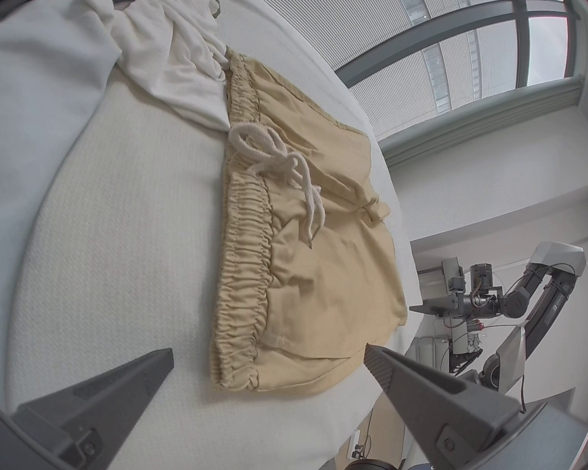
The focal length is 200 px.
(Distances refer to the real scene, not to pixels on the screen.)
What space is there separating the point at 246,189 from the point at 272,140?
1.79 inches

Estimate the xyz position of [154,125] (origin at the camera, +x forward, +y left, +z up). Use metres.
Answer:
(0.105, 0.090, 0.076)

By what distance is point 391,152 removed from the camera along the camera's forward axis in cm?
173.7

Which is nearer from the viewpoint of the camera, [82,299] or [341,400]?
[82,299]

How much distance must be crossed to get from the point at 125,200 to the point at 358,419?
34.7 centimetres

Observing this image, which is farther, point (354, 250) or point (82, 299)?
point (354, 250)

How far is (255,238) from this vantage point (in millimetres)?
120

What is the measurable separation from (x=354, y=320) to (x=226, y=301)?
191 millimetres

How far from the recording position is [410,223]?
6.157 feet

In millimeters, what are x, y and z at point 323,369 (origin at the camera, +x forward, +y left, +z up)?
(156, -29, -118)

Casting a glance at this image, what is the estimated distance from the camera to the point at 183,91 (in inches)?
4.77

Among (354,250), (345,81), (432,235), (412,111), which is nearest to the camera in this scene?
(354,250)

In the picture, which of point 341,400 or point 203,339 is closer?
point 203,339

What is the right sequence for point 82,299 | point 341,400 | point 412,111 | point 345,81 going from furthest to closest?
1. point 412,111
2. point 345,81
3. point 341,400
4. point 82,299

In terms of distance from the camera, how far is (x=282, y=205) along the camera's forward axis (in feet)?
0.47

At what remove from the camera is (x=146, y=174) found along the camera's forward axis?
3.69 inches

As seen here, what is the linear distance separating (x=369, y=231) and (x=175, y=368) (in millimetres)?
341

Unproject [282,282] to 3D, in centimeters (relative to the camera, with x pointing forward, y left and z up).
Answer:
(13.0, 0.8, -3.1)

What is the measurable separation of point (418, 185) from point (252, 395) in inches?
87.81

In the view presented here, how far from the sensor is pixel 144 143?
0.10m

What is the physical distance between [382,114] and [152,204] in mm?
1860

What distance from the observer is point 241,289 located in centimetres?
10.7

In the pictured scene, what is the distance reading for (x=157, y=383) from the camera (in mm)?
59
